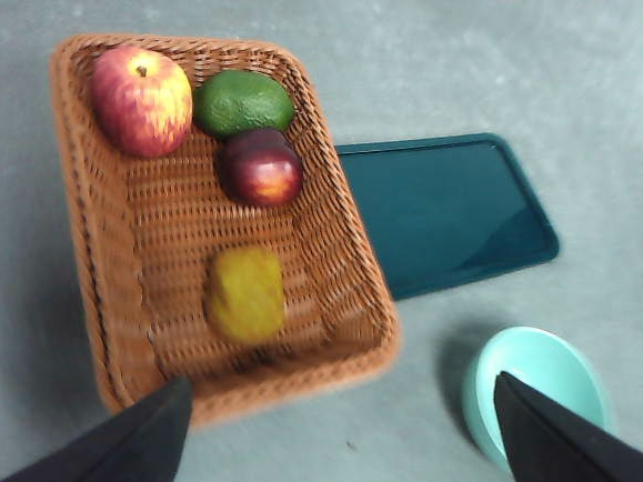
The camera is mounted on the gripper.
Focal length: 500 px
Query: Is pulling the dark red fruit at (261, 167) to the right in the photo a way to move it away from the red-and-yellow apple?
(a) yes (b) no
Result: a
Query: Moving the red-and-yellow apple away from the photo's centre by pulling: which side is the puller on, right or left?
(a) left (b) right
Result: a
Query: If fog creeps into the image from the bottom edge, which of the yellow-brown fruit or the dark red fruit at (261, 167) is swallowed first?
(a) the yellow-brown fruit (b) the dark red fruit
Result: a
